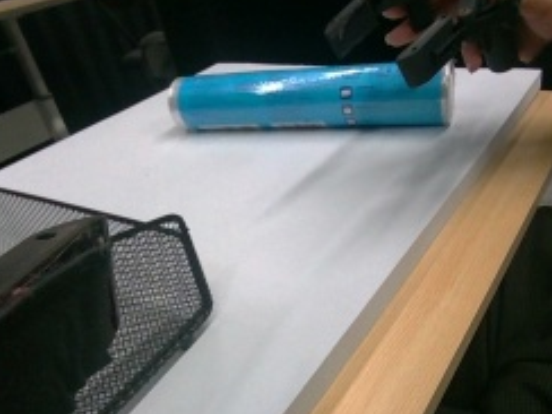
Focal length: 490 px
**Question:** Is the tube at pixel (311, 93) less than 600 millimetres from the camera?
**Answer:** yes

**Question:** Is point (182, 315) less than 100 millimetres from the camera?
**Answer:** no

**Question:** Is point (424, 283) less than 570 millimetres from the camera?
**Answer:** yes

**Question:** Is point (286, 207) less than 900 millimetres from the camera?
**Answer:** yes

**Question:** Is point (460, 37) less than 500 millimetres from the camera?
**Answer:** yes

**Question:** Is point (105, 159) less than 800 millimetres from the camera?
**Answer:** yes

